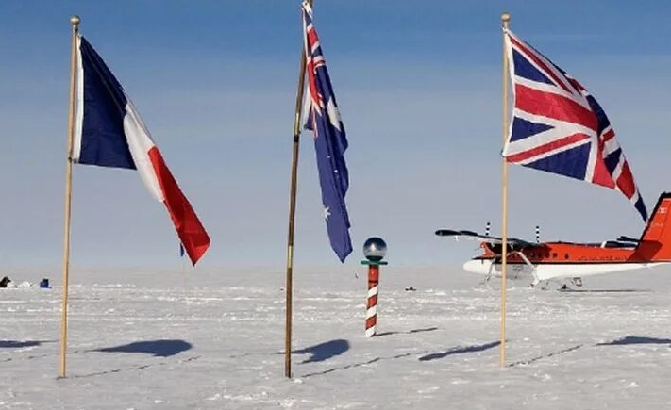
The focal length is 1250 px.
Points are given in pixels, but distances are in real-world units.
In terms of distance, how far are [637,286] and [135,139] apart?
44.8 m

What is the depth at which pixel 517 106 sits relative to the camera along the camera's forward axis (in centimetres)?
1918

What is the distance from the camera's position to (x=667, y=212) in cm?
5505

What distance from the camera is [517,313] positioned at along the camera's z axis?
34338mm

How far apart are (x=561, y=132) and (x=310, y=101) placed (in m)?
4.22

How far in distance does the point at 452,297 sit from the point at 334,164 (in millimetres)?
29808

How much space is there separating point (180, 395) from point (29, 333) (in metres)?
10.9

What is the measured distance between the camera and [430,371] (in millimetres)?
19431

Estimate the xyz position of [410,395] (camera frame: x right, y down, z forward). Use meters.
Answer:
(1.00, 2.55, 16.78)

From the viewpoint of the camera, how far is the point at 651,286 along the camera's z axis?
59.5 m

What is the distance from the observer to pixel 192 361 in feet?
69.6

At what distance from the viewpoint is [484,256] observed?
5950cm

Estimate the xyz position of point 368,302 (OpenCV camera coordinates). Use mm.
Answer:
(677, 1945, 25210)

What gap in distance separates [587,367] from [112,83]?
8491 millimetres

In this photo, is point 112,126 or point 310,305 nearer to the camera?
point 112,126

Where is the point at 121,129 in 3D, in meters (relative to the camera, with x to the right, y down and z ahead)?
(-3.00, -1.07, 18.11)

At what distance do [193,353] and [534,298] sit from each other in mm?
24443

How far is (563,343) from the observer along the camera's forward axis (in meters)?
23.8

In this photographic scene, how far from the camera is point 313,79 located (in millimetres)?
17423
